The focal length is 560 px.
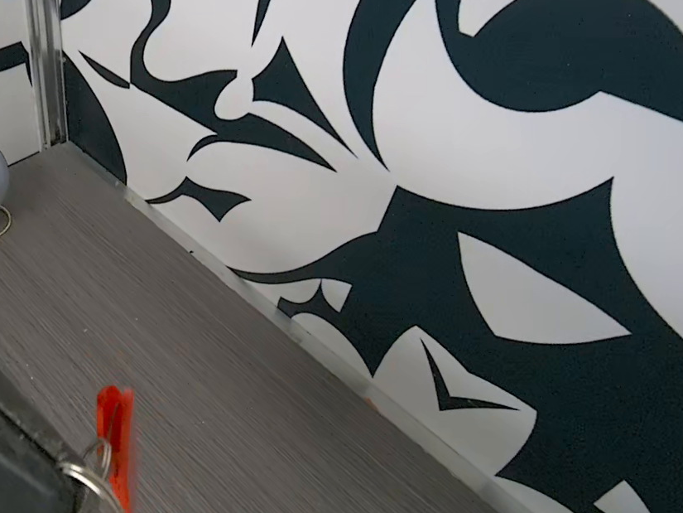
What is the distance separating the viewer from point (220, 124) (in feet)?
1.898

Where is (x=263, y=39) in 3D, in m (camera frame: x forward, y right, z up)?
(0.511, -0.071, 0.181)

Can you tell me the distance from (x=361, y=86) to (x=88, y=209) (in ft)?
1.157

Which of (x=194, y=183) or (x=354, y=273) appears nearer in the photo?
(x=354, y=273)

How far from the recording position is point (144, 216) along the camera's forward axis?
0.649m

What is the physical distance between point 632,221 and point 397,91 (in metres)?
0.166

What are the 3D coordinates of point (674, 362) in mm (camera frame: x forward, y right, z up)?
(455, 194, -65)

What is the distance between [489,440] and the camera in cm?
55.7

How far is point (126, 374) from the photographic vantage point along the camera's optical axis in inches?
19.58

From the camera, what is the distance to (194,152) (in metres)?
0.618

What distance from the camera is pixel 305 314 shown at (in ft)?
2.042

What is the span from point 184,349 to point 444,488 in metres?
0.250

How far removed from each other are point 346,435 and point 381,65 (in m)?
0.294

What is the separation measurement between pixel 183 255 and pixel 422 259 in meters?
0.258

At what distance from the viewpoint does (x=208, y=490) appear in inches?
17.78

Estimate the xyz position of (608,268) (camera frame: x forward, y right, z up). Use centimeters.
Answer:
(45.0, 15.8, -0.8)

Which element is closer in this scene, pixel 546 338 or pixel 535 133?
pixel 535 133

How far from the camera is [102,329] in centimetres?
52.3

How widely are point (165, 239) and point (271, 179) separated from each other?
0.152 meters

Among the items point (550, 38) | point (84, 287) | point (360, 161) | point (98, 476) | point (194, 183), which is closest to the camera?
point (98, 476)

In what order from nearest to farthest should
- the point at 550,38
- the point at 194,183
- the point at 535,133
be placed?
the point at 550,38 → the point at 535,133 → the point at 194,183

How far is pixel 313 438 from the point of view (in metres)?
0.517
